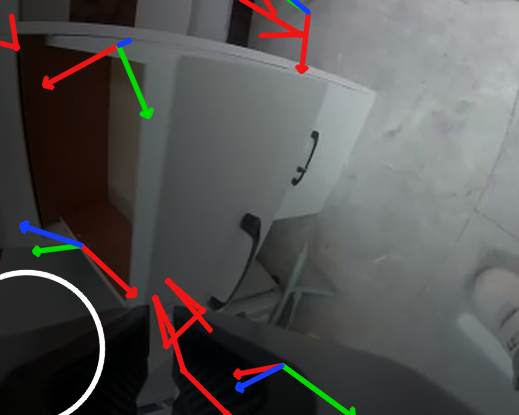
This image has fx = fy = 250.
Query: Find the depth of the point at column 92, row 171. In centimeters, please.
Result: 34.1
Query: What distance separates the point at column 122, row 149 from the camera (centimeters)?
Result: 32.8
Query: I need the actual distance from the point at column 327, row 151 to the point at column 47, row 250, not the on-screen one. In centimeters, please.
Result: 80.8
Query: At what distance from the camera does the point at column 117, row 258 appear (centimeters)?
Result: 31.7
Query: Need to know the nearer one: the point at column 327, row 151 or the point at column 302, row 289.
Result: point at column 327, row 151
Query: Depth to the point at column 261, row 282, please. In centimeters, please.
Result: 78.5
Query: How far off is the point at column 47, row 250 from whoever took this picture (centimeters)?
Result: 55.5
